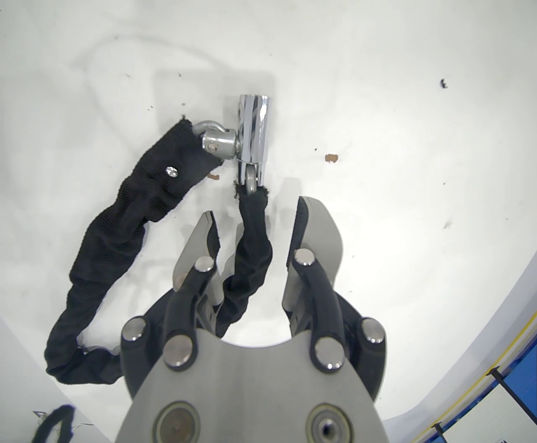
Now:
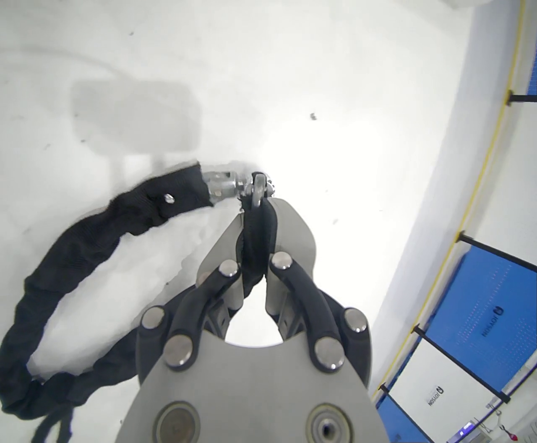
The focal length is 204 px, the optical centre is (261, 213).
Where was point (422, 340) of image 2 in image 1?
[498, 385]
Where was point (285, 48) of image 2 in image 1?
out of view
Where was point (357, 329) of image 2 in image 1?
on the gripper
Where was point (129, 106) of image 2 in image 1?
[232, 63]
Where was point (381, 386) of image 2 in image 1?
[436, 425]
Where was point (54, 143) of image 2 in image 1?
[156, 103]
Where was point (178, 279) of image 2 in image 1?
hidden
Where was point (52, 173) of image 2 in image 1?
[152, 136]
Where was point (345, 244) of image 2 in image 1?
[454, 257]
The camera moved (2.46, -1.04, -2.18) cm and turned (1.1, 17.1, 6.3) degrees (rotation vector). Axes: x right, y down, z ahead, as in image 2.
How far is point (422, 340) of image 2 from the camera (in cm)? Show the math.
Same point in image 1: (498, 385)
Lens distortion: too large to triangulate
Depth ~ 257.2 cm
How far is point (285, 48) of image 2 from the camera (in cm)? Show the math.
Same point in image 1: out of view, so can't triangulate
Depth ~ 14.5 cm
